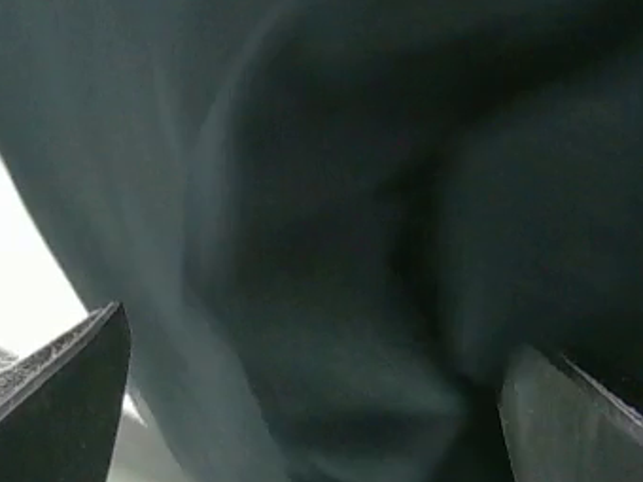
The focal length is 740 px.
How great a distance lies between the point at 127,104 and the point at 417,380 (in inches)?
3.63

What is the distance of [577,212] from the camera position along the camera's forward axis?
118 millimetres

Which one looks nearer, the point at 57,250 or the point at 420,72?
the point at 420,72

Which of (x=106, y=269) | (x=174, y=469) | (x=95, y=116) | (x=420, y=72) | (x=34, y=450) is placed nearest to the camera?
(x=34, y=450)

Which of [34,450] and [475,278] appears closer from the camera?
[34,450]

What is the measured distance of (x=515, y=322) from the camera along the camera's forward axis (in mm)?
130

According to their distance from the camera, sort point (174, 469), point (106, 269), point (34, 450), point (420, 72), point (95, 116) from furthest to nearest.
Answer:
point (174, 469) > point (106, 269) > point (95, 116) > point (420, 72) > point (34, 450)

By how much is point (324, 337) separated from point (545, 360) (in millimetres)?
44

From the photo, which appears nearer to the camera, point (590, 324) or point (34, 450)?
point (34, 450)

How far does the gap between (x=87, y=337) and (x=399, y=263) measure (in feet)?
0.186

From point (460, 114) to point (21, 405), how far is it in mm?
80

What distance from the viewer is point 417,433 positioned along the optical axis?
0.147 m

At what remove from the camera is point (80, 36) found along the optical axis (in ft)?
0.575

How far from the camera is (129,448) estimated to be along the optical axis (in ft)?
0.823

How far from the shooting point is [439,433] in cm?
14.5

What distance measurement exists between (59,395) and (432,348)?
0.219 ft

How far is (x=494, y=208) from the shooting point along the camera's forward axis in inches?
4.89

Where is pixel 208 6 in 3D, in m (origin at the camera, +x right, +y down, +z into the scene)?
(-0.022, -0.046, 0.145)

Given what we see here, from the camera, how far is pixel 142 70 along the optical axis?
0.165m

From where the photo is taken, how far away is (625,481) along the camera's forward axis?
0.287 ft

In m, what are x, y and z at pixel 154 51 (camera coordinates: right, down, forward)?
(-0.037, -0.041, 0.160)

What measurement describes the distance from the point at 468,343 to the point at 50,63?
0.414 ft

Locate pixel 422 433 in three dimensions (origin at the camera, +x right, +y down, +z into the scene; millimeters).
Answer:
(20, 38, 146)
